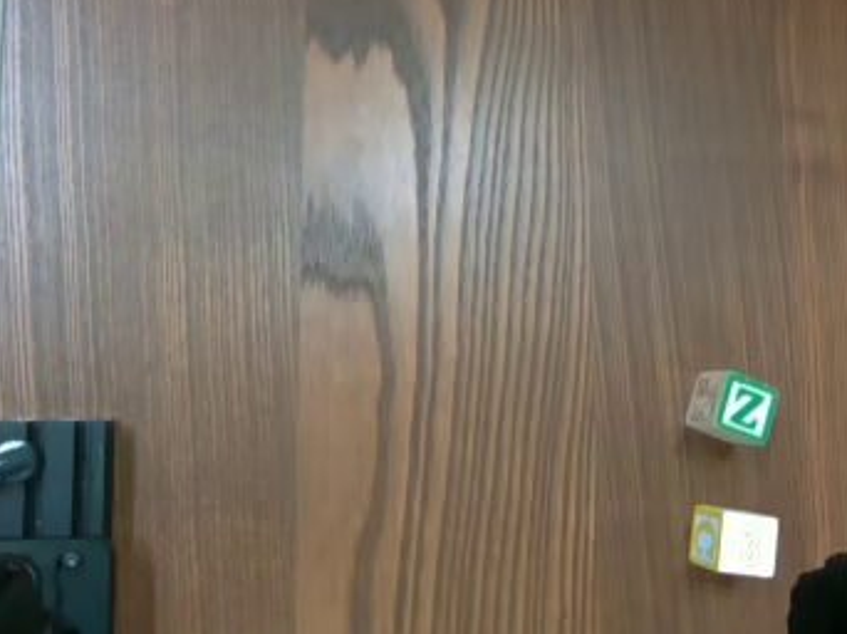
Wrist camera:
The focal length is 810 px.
Query: From this photo, how wide is the pale whitish block at (x=734, y=546)? A rough figure will do. Spell it out.
Result: Forty millimetres
Query: Distance between the green-faced cube at (x=734, y=402) and the pale whitish block at (x=734, y=546) please
A rough figure will do. Spell it out.
Result: Seventy millimetres
Query: How wide is the green-faced cube at (x=734, y=402) from the gripper's point of view? A rough figure will do. Spell it out.
Result: Forty millimetres
Query: Depth estimate for the pale whitish block at (x=734, y=546), please. A rough figure will do. Spell it out.
Result: Three hundred ninety-two millimetres
Query: What's the z-distance of the green-faced cube at (x=734, y=402) from the camera? A rough figure will do. Spell it out.
Result: Three hundred ninety-nine millimetres
